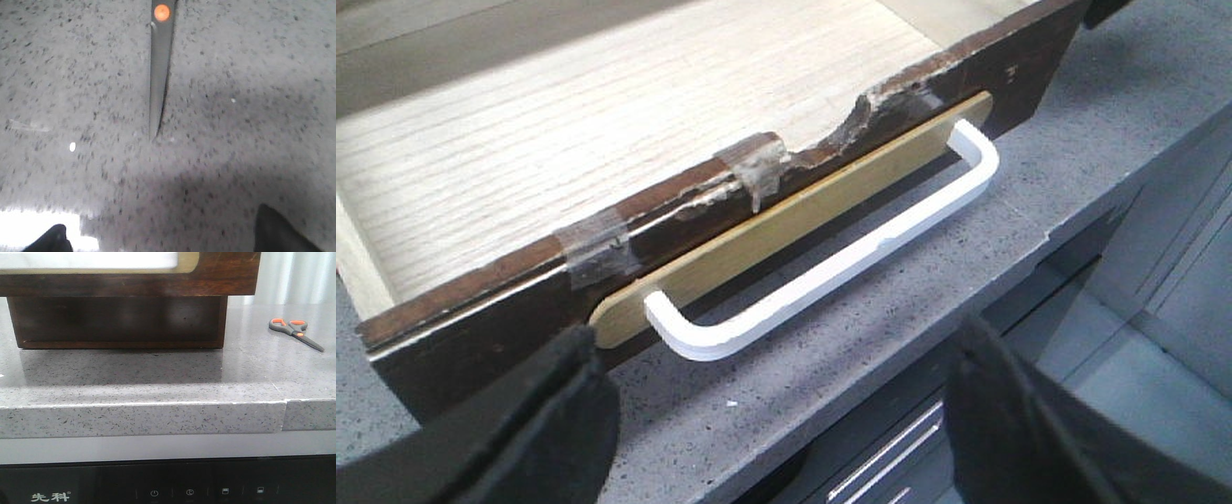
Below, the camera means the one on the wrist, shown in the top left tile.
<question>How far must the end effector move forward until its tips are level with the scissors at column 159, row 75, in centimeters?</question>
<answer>12.4</answer>
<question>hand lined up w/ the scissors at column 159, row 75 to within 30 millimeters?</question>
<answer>Nope.</answer>
